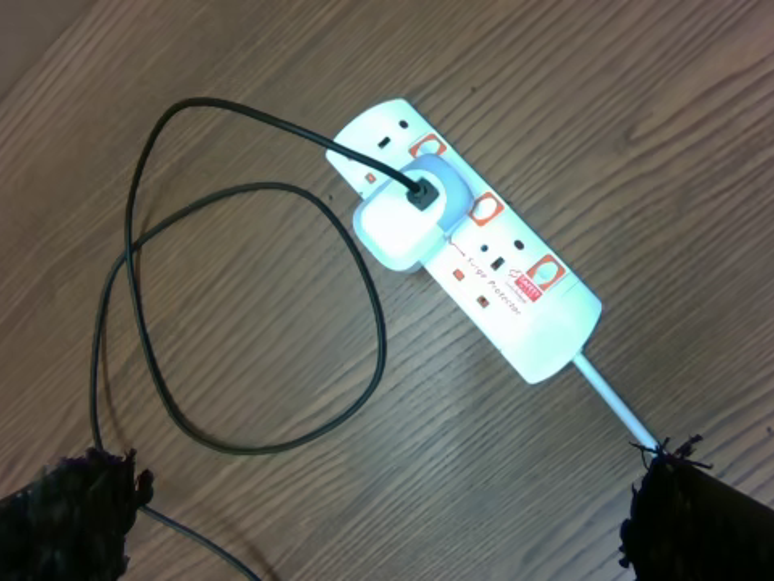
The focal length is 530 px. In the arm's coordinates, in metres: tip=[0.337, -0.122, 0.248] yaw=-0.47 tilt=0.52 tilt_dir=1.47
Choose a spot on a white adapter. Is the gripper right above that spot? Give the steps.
White adapter: at (453, 233)
Spot straight below the gripper: (472, 361)
Gap right in the image ≈ -0.009 m
Gap up in the image ≈ 0.083 m
Image right, in the arm's axes = (cos(yaw), sin(yaw)) = (cos(-0.47), sin(-0.47)) = (0.892, -0.453)
Image up, in the arm's axes = (-sin(yaw), cos(yaw)) = (0.453, 0.892)
Move = gap right × image right + gap up × image up = -0.009 × (0.892, -0.453) + 0.083 × (0.453, 0.892) = (0.030, 0.078) m
Goal = tip + move = (0.337, -0.122) + (0.030, 0.078) = (0.367, -0.044) m
Length of the move = √(0.030² + 0.078²) = 0.084 m
Lined up (within 0.02 m)? 0.084 ≥ 0.02, so no
